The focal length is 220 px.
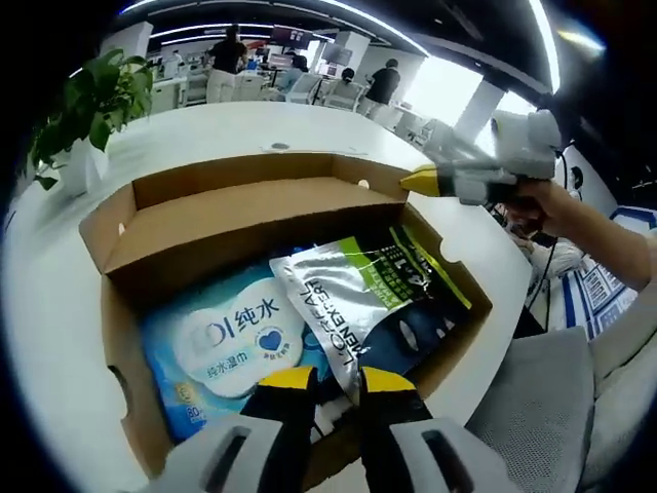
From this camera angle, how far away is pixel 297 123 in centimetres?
56.9

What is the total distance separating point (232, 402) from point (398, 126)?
15.302 feet

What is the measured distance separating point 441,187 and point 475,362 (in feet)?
0.76

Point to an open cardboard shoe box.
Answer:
(121, 309)

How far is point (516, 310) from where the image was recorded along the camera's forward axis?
349 millimetres

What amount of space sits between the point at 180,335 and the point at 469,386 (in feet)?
1.03

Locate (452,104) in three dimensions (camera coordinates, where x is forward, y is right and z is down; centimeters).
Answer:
(301.5, 231.3, -333.6)

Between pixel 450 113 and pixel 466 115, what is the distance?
14.44 inches

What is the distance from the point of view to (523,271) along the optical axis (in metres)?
0.49

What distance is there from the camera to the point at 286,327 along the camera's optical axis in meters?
0.15

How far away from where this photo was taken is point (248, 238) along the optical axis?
0.14 meters

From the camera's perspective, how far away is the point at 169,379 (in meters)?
0.10

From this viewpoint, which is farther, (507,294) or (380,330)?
(507,294)

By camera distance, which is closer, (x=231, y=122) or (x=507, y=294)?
(x=507, y=294)

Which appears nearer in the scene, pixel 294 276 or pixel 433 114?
pixel 294 276

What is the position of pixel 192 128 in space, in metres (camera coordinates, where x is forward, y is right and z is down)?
(0.399, -0.402, -0.381)

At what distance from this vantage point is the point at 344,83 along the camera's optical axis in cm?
213.1

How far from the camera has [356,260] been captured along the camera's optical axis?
180mm

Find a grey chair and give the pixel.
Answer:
(535, 410)
